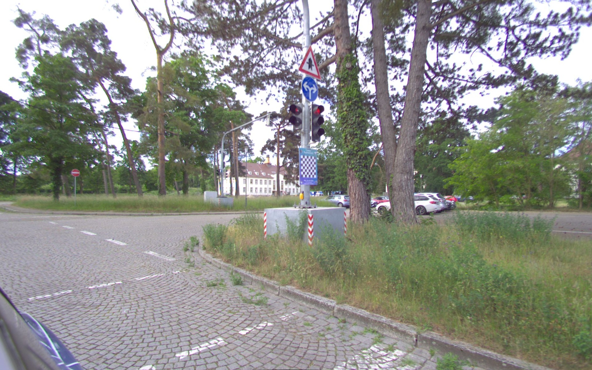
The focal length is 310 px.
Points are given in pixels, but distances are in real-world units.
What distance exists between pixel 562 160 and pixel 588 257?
22598mm

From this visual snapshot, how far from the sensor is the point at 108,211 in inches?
945

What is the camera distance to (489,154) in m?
29.5

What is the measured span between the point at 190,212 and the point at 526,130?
26.9 m

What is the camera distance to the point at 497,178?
29.0 metres

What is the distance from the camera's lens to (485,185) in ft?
86.0

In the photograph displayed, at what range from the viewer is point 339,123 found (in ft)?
33.0

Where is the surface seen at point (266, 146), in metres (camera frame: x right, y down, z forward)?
(-3.48, -5.02, 42.34)

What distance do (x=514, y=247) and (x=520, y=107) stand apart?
2314 cm

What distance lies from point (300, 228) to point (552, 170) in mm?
24949

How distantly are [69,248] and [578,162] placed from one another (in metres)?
28.7

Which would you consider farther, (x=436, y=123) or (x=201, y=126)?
(x=201, y=126)

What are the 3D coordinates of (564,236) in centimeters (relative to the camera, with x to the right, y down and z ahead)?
(602, 113, 678)

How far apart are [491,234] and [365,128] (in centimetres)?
455

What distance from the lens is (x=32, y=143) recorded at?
27.3 m

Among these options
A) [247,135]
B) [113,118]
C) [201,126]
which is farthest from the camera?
[247,135]

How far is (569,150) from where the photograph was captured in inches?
913

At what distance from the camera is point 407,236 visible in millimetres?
6168

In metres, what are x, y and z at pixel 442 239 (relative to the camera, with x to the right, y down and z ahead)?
(3.37, 1.21, 6.85)

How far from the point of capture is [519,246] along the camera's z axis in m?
6.55

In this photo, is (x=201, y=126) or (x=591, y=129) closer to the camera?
(x=591, y=129)

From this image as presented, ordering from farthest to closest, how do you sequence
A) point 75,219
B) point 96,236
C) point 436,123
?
point 75,219, point 436,123, point 96,236

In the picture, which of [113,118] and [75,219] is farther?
[113,118]
